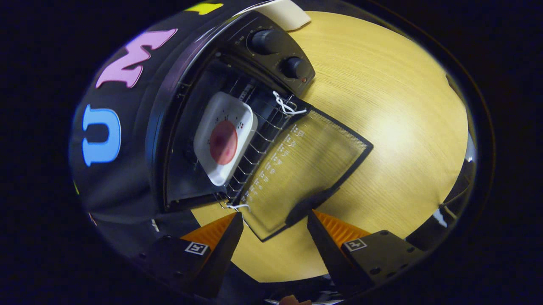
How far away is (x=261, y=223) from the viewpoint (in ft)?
0.940

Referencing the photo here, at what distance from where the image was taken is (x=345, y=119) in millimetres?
194

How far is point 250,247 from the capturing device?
1.041 feet

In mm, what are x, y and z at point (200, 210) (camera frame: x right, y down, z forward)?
(-271, 218, 420)

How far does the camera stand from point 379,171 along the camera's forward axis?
171 mm

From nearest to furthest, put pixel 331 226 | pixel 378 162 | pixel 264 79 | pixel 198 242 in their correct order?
pixel 198 242, pixel 331 226, pixel 264 79, pixel 378 162

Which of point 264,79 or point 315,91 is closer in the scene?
point 264,79

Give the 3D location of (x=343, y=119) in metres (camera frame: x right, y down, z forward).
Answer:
(0.109, -0.071, 0.196)

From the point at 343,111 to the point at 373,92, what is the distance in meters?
0.073

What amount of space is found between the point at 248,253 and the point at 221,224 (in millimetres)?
343

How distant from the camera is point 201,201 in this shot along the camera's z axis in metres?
0.227

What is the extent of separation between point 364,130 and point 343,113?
0.045 metres

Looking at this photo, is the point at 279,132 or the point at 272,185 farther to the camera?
the point at 272,185

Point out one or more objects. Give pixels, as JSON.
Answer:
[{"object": "wire rack", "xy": [258, 144]}, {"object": "table", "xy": [403, 127]}]

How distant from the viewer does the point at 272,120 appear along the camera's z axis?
0.674ft

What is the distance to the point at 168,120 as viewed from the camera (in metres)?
0.102

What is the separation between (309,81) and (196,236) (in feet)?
0.889

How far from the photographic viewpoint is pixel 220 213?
0.360 meters
